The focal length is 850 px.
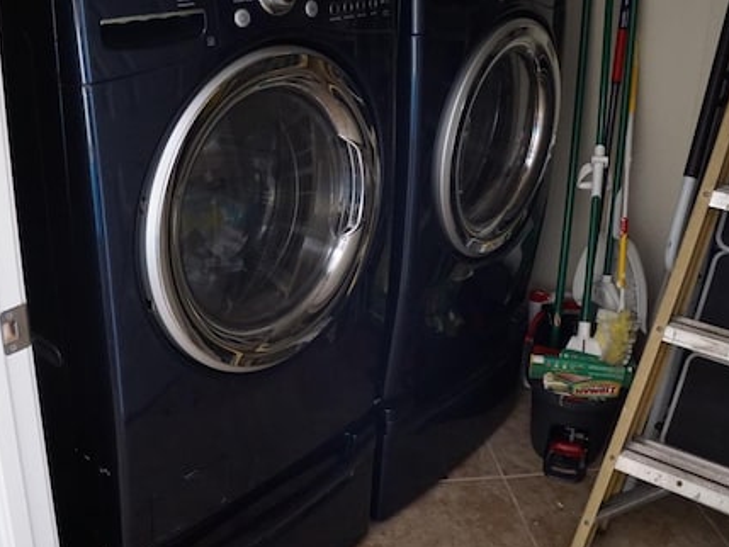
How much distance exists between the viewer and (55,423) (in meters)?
1.31

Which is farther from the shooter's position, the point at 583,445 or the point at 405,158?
the point at 583,445

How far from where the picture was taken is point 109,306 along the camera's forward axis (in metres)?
1.10

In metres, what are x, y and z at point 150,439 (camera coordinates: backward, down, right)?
(-1.23, 0.24, -0.31)

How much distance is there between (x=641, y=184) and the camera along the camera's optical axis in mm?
2224

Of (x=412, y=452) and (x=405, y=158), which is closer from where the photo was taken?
(x=405, y=158)

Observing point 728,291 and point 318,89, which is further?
point 728,291

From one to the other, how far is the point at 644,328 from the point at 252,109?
1.37 meters

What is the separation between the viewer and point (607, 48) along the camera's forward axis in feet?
6.71

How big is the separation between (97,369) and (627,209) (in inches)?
58.7

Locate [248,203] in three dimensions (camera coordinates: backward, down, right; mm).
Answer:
(-1325, -111, -182)

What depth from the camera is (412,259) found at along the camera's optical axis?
160cm

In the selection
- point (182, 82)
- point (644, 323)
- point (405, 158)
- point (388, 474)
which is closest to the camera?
point (182, 82)

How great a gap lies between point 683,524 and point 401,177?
102 cm

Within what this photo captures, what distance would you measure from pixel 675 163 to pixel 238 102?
1369 mm

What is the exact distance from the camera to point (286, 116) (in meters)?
1.30

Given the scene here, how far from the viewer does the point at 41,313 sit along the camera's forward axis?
4.01ft

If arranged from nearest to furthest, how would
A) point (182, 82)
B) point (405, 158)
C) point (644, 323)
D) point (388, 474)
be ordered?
point (182, 82)
point (405, 158)
point (388, 474)
point (644, 323)

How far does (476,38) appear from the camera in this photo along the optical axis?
158cm

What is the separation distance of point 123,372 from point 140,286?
127mm

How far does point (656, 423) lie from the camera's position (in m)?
1.84

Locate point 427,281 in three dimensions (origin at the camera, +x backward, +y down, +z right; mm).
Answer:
(-1673, 14, 121)

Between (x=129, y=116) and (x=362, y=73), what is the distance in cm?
46
